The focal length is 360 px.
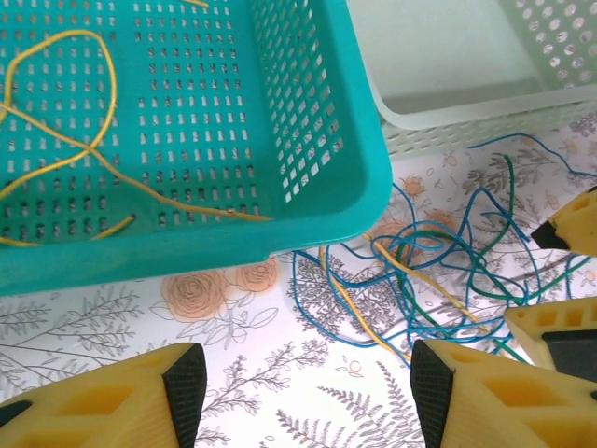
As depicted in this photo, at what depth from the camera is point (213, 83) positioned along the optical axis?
0.284 metres

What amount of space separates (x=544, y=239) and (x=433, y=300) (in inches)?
3.24

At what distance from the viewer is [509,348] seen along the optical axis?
0.261 metres

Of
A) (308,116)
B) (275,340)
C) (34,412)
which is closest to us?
(34,412)

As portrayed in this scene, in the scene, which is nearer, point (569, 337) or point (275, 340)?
point (569, 337)

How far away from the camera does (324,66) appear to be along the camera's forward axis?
0.195 m

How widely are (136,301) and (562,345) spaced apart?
22.5 cm

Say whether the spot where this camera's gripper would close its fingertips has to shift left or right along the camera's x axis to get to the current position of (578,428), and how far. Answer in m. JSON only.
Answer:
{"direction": "right", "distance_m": 0.042}

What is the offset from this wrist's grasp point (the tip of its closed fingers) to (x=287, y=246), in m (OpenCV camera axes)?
(-0.007, -0.025, 0.052)

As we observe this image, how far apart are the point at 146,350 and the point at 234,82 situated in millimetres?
204

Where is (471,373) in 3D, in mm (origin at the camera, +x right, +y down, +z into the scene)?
(33, 29, 70)

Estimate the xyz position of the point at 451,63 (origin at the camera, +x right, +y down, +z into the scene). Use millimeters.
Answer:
(143, -153, 343)

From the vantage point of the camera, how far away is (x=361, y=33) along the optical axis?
33.2cm

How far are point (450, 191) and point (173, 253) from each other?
0.783 ft

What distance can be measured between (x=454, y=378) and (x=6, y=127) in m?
0.297

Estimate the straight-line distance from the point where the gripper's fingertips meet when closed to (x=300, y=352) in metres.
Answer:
0.149

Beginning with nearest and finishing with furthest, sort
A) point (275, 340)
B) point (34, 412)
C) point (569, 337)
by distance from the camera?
point (34, 412)
point (569, 337)
point (275, 340)

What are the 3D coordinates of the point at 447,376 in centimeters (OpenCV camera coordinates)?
(2.9, 3.0, 7.2)

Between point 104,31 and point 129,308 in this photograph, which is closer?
point 129,308

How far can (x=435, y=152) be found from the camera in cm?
30.2

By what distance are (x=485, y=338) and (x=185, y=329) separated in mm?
209

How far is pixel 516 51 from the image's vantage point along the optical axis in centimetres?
36.5

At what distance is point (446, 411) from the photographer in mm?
73

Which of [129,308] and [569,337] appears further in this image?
[129,308]

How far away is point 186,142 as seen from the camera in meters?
0.261

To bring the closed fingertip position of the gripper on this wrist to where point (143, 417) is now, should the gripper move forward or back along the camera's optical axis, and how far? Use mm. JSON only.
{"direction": "back", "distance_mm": 33}

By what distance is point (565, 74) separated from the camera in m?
0.337
